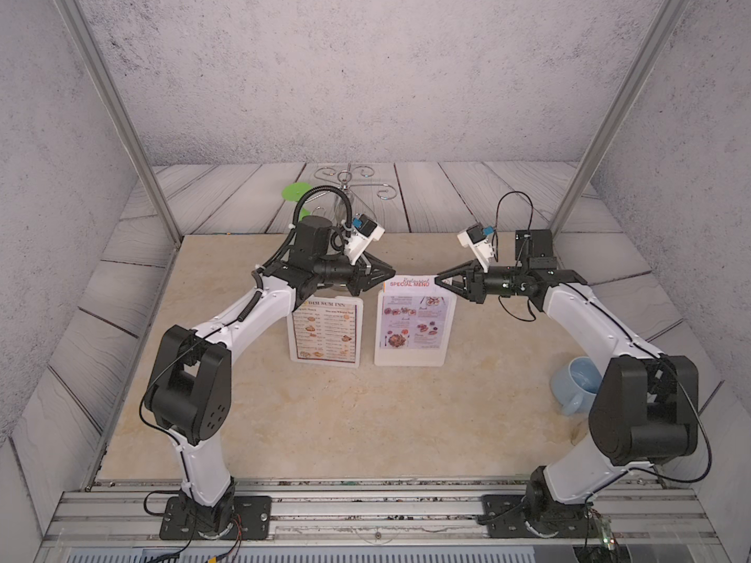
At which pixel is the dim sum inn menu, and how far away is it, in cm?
(326, 329), 88.3 cm
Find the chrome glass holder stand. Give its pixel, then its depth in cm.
(345, 179), 91.0 cm
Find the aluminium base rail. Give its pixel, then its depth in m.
(634, 512), 0.760 m
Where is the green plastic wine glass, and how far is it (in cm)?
(292, 193), 94.0 cm
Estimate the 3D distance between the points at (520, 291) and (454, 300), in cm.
16.9
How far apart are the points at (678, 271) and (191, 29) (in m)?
1.121
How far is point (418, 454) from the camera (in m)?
0.827
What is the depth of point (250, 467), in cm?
81.5
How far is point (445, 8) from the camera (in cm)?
80.5
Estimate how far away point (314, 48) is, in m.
0.867
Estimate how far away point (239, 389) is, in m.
0.924
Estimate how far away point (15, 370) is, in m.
0.655
